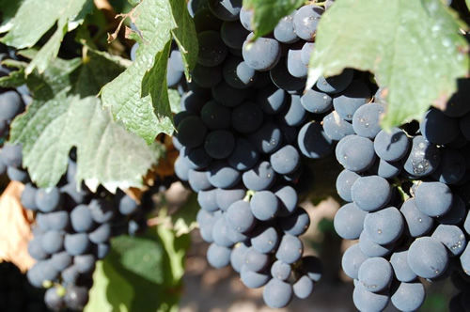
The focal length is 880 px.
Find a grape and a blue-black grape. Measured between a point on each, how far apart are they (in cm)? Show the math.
Grape: at (426, 257), depth ≈ 31.3 cm
Blue-black grape: at (261, 53), depth ≈ 31.5 cm
Offset in the image plane ≈ 9.4 cm
Depth offset = 31.5 − 31.3 = 0.2 cm
Distance = √(offset in the image plane² + depth offset²) = √(9.4² + 0.2²) = 9.4 cm
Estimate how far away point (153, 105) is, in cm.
31.4
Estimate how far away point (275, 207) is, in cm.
35.8
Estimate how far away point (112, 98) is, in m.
0.323
